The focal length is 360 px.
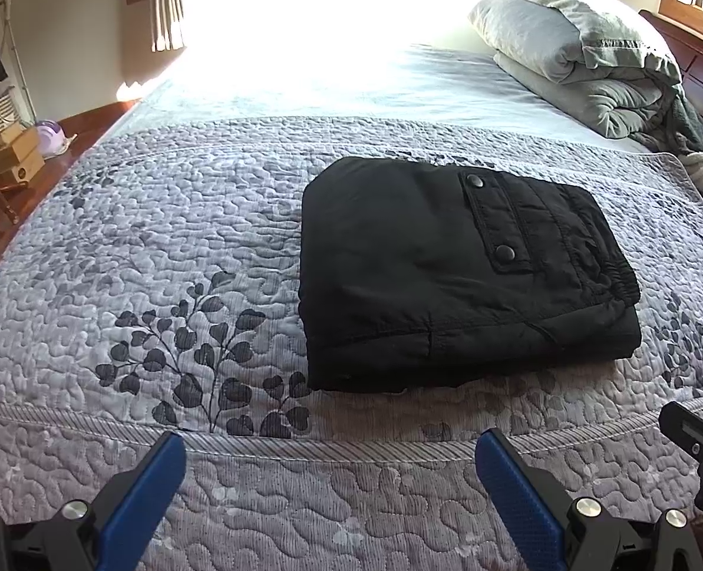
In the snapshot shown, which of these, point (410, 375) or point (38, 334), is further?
point (38, 334)

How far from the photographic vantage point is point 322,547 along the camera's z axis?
19.4cm

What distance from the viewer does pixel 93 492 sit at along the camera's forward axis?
0.630ft

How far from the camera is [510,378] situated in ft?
0.972

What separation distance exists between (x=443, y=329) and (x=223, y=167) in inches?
16.49

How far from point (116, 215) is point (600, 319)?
22.49 inches

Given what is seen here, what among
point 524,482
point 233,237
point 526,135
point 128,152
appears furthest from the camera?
point 526,135

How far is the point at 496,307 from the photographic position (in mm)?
252

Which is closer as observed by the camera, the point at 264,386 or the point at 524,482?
the point at 524,482

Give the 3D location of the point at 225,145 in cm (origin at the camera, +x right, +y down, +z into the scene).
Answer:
(-20.9, -24.3, 55.9)

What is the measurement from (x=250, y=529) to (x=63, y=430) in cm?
18.9

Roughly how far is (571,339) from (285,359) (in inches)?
9.15

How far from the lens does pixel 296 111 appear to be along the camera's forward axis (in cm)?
70.0

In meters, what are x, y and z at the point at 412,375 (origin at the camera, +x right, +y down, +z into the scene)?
(0.042, 0.059, 0.235)

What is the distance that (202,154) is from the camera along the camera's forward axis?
53.0 centimetres

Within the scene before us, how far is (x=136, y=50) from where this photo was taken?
1452 mm

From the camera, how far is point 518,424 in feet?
0.885

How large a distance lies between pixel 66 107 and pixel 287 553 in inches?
106.58

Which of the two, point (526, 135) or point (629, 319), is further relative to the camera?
point (526, 135)

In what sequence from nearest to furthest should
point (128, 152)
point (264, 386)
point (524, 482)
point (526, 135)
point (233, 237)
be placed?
point (524, 482)
point (264, 386)
point (233, 237)
point (128, 152)
point (526, 135)

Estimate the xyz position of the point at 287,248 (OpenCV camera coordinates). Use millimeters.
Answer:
(-67, -40, 378)

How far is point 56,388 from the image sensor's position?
24.1 centimetres

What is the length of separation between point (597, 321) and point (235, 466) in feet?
1.028
